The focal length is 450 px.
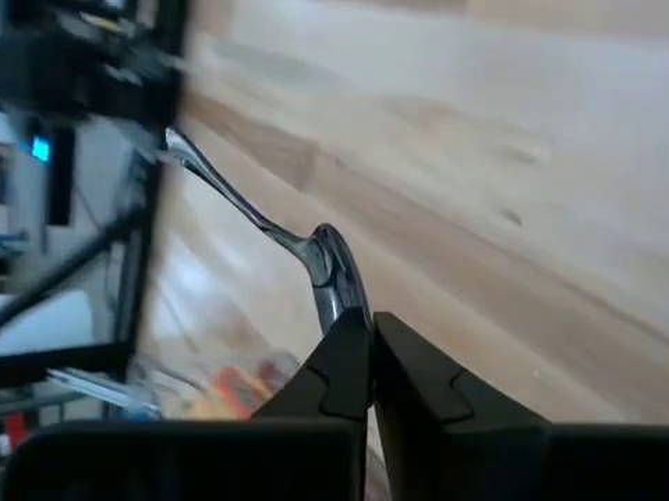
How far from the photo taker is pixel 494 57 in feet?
0.72

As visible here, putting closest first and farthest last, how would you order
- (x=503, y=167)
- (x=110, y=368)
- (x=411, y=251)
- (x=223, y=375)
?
(x=503, y=167) → (x=411, y=251) → (x=223, y=375) → (x=110, y=368)

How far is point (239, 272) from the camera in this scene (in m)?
0.42

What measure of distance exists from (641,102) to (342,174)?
174 millimetres

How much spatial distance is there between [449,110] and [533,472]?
227mm

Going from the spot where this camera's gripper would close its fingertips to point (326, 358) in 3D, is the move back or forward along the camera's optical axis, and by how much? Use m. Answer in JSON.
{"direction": "back", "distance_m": 0.032}

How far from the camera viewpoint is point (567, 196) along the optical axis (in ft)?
0.64

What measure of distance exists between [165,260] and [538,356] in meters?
0.47

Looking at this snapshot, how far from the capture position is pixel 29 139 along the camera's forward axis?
886 millimetres

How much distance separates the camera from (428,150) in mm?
250

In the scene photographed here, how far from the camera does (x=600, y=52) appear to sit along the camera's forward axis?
0.18 m

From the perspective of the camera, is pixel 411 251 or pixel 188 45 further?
pixel 188 45

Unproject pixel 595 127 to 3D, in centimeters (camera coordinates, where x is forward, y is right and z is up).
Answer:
(18.5, 10.7, 5.0)

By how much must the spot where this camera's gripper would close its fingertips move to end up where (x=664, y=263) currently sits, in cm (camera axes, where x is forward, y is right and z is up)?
(5.8, 11.3, 1.5)

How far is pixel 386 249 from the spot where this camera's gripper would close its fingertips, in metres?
0.17

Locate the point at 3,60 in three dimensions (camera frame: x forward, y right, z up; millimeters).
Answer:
(429, -318, 183)

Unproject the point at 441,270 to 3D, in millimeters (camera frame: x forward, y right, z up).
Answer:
(244, 57, -11)

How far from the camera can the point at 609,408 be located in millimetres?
181

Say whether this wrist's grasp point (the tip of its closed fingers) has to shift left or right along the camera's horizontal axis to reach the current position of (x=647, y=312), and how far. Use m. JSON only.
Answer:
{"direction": "right", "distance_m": 0.110}

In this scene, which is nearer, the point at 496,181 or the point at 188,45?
the point at 496,181

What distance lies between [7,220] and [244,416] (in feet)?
17.98

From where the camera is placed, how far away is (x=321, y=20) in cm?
32.2

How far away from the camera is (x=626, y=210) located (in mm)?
177

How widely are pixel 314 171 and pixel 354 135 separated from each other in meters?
0.05

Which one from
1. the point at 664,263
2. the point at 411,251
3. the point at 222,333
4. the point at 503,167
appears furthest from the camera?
the point at 222,333

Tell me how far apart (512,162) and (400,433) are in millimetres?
171
